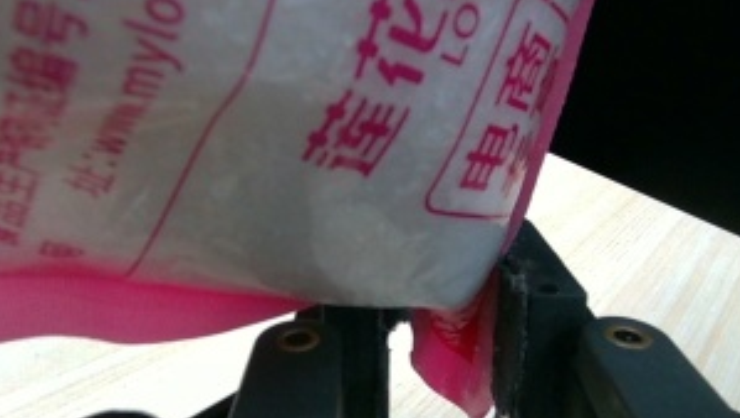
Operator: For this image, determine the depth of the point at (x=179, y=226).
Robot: 64 millimetres
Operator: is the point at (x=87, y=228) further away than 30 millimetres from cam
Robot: yes
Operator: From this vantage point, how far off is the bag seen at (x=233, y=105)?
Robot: 56 millimetres
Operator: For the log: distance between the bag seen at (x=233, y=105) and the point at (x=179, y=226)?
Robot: 17 millimetres
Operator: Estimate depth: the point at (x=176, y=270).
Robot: 68 millimetres
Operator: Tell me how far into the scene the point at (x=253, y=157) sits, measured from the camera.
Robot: 60 millimetres
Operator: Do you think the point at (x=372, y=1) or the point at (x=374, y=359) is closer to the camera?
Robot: the point at (x=372, y=1)
